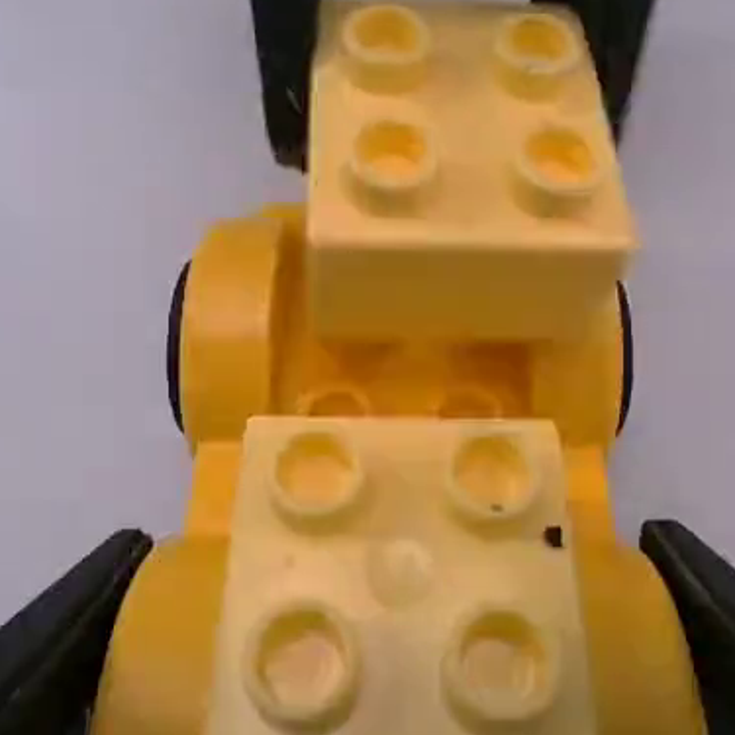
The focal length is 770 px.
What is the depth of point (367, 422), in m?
0.08
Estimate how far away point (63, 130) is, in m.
0.16
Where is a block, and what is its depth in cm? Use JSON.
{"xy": [471, 220], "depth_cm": 7.5}
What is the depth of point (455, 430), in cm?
7.5
